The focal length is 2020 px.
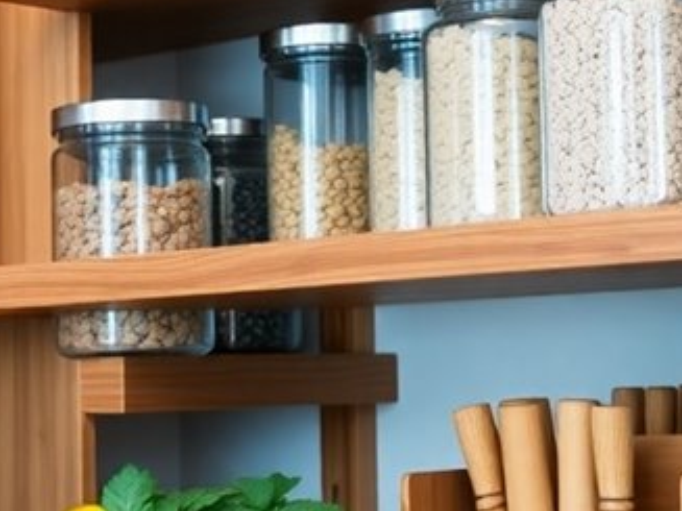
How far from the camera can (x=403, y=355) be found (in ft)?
5.25

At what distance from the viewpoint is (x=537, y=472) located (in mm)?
1161

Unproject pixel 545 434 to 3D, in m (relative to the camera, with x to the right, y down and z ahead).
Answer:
(0.12, 0.10, 1.17)

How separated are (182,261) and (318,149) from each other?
5.0 inches

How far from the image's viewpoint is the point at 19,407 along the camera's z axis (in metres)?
1.45

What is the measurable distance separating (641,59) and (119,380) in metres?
0.46

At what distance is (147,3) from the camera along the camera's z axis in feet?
4.71

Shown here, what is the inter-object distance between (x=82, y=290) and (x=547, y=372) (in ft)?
1.25

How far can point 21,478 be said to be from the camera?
1449 mm

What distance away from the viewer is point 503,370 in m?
1.53

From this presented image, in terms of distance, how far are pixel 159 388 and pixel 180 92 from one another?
0.41 m

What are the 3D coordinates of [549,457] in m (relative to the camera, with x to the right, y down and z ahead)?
(0.12, 0.12, 1.18)

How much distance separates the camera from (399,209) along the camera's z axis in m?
1.25

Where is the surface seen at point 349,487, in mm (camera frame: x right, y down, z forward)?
(7, 187, 1624)

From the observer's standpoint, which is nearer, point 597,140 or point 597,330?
point 597,140

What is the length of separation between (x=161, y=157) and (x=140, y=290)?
0.11 m

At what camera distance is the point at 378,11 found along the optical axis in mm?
1498

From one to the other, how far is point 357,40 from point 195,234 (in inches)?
6.6

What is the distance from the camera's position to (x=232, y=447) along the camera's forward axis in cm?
172
